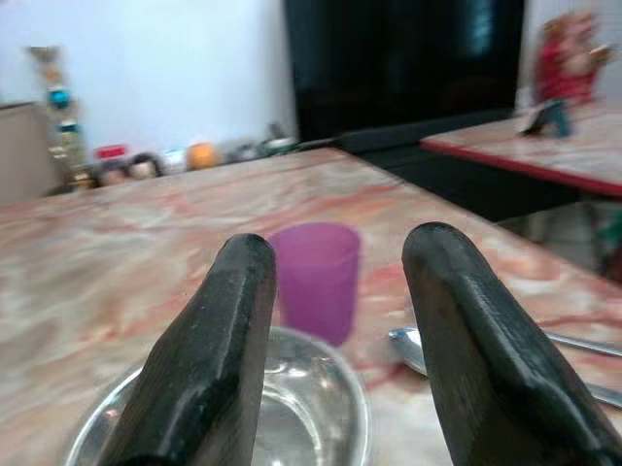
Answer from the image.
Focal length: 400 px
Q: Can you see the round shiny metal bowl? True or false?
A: True
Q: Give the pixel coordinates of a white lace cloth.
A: Can't see any white lace cloth
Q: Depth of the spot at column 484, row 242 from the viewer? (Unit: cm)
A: 43.8
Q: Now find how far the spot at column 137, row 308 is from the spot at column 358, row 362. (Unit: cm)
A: 23.1
